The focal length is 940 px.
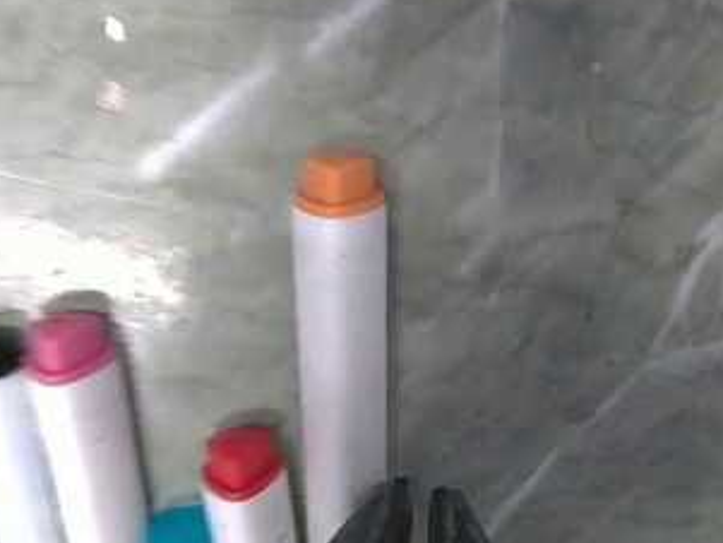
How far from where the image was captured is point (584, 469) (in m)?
0.156

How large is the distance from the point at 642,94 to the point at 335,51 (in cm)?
4.4

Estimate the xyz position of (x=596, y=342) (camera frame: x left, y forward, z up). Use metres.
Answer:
(-0.038, 0.149, -0.011)

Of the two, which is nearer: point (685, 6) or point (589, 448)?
point (685, 6)

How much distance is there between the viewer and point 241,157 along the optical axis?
0.139 meters

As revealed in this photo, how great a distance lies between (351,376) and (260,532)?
3.0 cm

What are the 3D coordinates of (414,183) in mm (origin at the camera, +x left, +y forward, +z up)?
(-8, 141, 13)

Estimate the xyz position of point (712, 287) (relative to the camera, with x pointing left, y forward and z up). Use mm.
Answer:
(-56, 146, -2)

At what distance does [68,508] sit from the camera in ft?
0.472

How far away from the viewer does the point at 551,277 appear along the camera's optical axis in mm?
145

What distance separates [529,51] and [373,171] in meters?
0.028

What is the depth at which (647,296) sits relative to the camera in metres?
0.146

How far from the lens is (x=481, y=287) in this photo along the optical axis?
0.146 metres

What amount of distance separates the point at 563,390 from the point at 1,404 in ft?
0.281

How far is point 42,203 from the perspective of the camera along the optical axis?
14.1cm

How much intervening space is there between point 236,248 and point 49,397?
0.111ft

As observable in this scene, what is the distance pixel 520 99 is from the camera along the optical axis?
0.137m

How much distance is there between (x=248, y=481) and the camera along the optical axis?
5.70 inches

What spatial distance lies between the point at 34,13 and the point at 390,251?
57 millimetres
